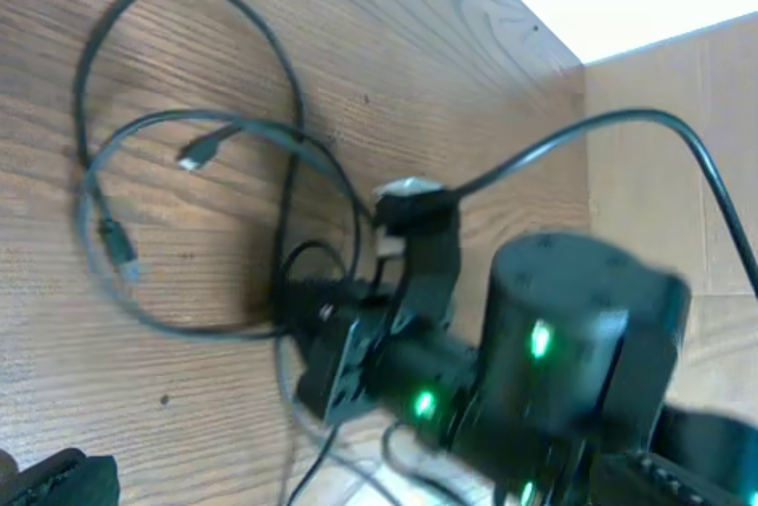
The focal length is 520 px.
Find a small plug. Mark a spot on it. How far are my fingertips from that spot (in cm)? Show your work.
Where the fingertips would meet: at (343, 466), depth ≈ 9.5 cm
Small plug: at (116, 241), depth ≈ 26.9 cm
Forward = object depth − fingertip depth = 26.9 − 9.5 = 17.4 cm
Right of the fingertips ≈ -11.9 cm
Down from the fingertips ≈ -5.4 cm
Distance = √(forward² + right² + down²) = √(17.4² + (-11.9)² + (-5.4)²) = 21.8 cm
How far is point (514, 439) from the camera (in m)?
0.212
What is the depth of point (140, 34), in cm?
28.4
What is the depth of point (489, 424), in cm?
22.0
